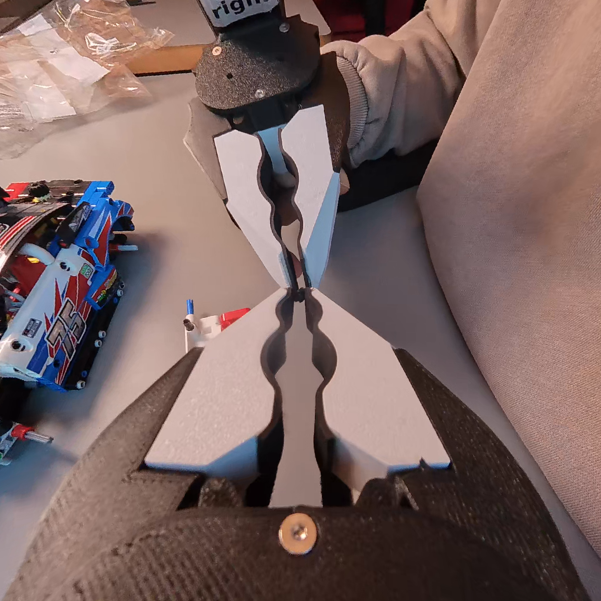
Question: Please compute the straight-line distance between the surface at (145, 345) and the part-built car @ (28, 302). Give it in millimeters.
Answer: 73 mm

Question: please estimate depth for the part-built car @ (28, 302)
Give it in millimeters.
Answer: 197 mm

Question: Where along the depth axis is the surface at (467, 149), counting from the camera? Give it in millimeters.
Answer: 234 mm

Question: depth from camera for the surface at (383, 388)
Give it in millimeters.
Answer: 81 mm

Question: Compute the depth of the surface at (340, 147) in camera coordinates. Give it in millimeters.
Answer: 167 mm

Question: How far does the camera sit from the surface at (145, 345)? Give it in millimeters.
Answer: 231 mm

